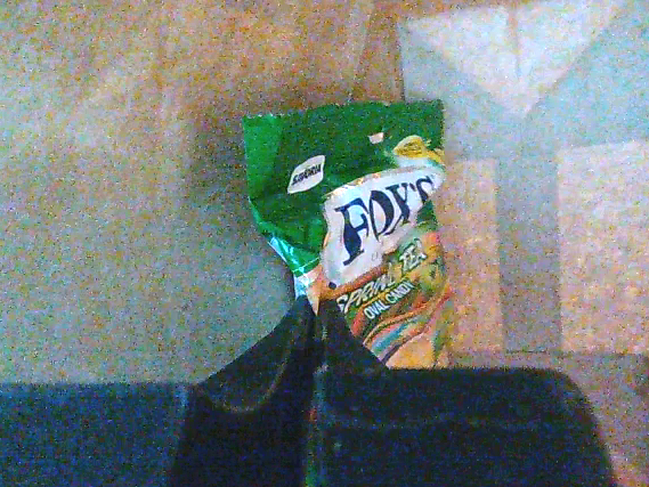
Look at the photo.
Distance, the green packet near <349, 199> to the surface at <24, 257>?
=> around 9.3 centimetres
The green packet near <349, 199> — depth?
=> around 14.9 centimetres
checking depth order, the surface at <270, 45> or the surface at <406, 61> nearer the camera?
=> the surface at <270, 45>
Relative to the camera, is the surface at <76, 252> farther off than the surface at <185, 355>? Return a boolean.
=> false
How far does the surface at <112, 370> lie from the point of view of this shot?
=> around 13.1 centimetres
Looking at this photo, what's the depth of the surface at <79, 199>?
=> around 12.2 centimetres
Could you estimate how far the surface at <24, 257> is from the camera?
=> around 11.3 centimetres
